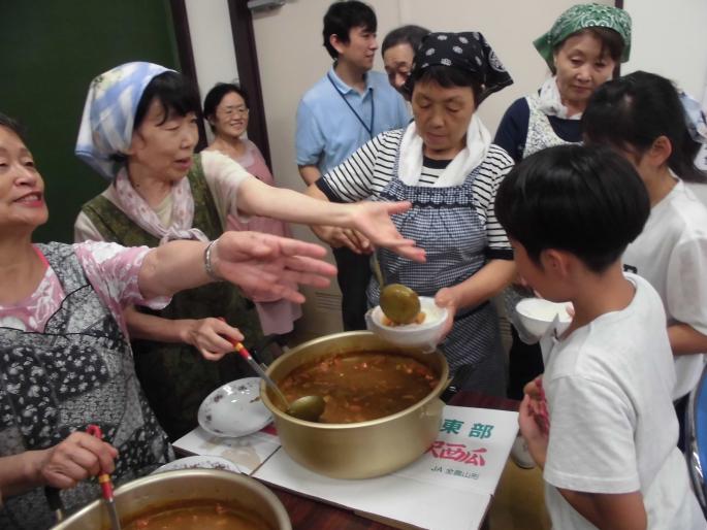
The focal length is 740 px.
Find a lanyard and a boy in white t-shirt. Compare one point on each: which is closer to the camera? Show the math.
Lanyard: at (354, 111), depth: about 303.2 cm
Boy in white t-shirt: at (598, 346), depth: about 119.7 cm
Depths: 119.7 < 303.2
Closer: boy in white t-shirt
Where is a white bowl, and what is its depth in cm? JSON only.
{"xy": [411, 330], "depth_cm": 151.5}
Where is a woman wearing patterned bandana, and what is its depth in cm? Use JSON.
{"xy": [559, 123], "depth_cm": 228.3}
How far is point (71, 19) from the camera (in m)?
2.890
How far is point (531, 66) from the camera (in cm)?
297.7
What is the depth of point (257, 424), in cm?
156.9
